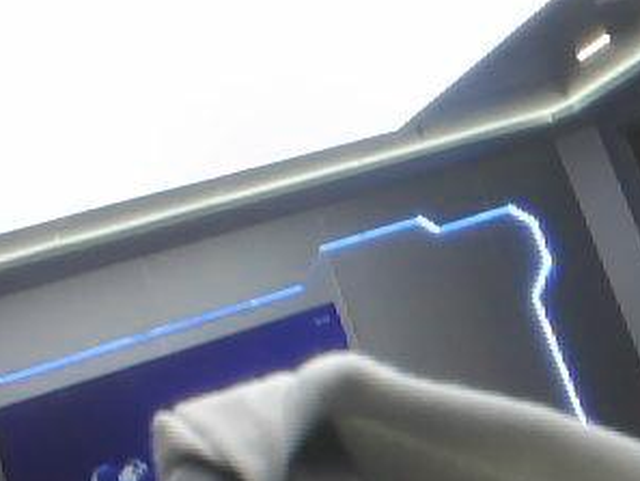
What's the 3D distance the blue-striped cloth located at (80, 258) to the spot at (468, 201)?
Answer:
This photo doesn't show any blue-striped cloth.
